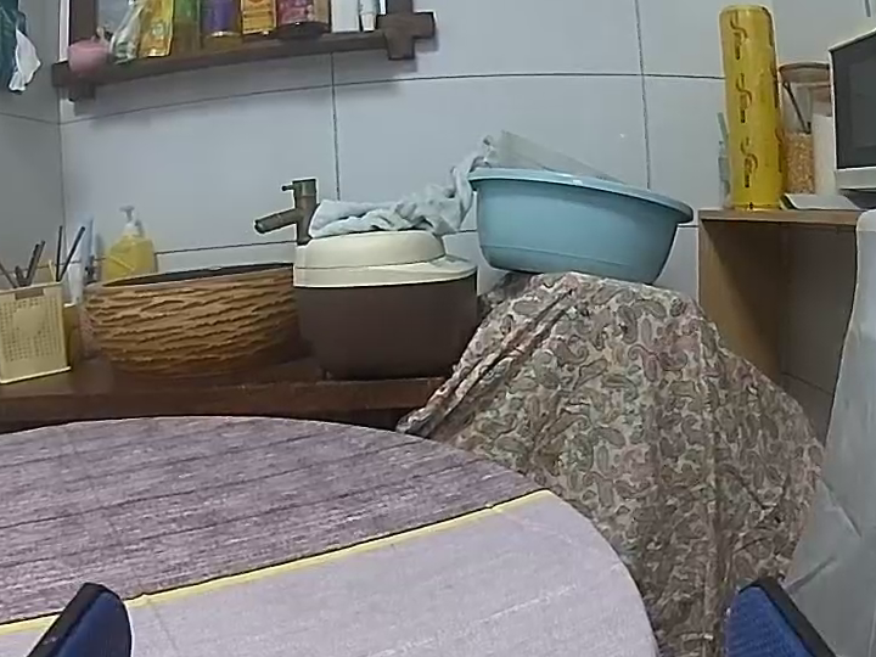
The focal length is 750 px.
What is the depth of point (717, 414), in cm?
98.5
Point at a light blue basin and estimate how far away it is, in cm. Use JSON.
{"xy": [538, 223], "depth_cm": 105.0}
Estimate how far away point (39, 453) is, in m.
0.694
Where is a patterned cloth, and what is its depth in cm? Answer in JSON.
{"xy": [599, 387], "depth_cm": 97.5}
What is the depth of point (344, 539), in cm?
49.1
